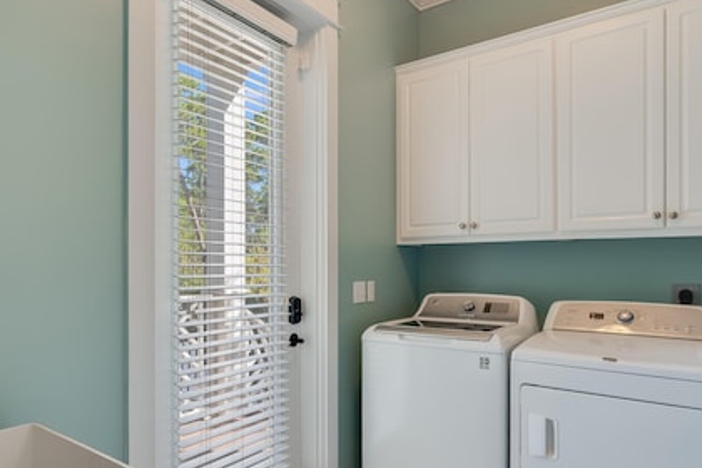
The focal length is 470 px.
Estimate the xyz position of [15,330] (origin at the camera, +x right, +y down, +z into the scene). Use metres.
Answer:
(-0.86, 0.25, 1.12)

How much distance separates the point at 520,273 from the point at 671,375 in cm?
109

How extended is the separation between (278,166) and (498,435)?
1.45 m

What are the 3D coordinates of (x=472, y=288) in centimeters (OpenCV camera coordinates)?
(69, 33, 279)

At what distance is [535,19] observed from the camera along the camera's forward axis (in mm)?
2742

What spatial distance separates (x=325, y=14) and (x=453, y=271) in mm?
1549

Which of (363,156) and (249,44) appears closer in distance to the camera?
(249,44)

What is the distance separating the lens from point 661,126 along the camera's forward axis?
2117 millimetres

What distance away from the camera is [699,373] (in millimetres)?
1576

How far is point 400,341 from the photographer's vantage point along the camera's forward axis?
2.13 metres

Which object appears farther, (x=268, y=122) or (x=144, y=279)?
(x=268, y=122)

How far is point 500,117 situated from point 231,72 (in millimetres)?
1330

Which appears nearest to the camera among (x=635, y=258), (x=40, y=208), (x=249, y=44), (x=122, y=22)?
(x=40, y=208)

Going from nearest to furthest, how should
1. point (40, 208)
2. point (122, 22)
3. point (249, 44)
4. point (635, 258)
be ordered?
point (40, 208) → point (122, 22) → point (249, 44) → point (635, 258)

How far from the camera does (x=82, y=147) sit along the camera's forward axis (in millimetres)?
1310

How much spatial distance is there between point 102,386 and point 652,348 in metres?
1.97

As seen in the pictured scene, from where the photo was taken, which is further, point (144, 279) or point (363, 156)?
point (363, 156)

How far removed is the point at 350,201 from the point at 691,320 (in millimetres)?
1563

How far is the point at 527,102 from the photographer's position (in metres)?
2.39

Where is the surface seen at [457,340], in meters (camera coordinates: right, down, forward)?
(0.44, 0.45, 1.99)

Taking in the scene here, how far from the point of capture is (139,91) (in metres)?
1.45

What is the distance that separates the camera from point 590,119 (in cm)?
226

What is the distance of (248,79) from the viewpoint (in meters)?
1.96
